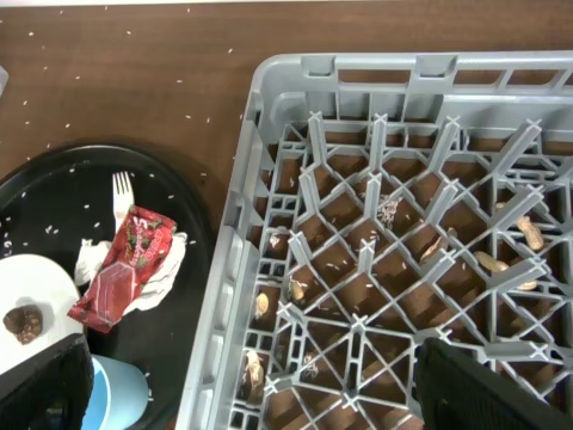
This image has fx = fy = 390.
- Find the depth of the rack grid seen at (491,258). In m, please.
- 0.322 m
